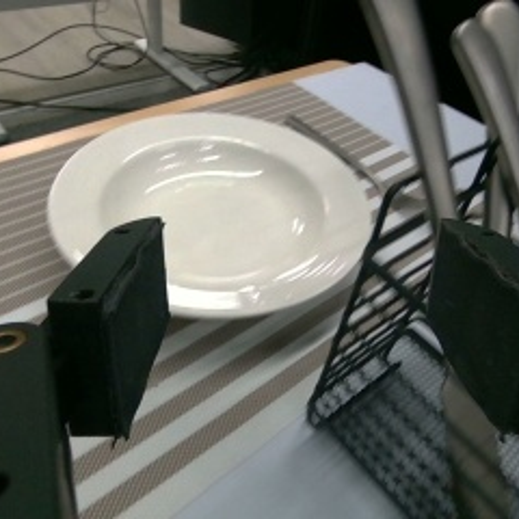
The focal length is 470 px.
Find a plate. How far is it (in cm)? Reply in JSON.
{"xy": [258, 202], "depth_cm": 35.9}
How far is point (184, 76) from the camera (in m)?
1.907
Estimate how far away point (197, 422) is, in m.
0.241
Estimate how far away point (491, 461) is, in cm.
17.4
